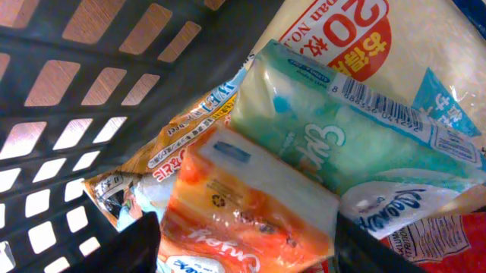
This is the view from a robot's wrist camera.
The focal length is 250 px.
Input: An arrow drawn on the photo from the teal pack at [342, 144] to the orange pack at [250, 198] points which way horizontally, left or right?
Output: left
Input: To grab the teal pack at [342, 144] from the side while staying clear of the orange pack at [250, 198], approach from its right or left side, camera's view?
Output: right
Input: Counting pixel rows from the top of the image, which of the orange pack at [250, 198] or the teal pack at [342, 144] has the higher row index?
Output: the orange pack
